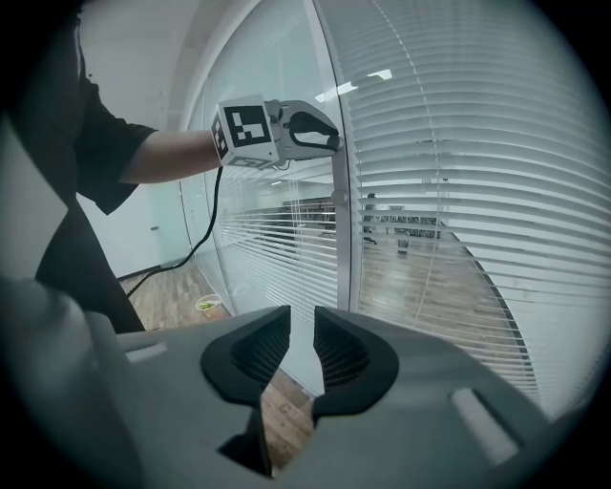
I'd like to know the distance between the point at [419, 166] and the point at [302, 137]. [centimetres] 26.4 centimetres
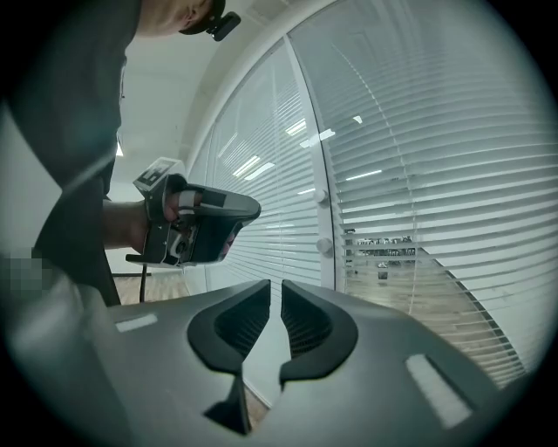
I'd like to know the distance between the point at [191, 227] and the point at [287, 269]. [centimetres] 26.9 centimetres
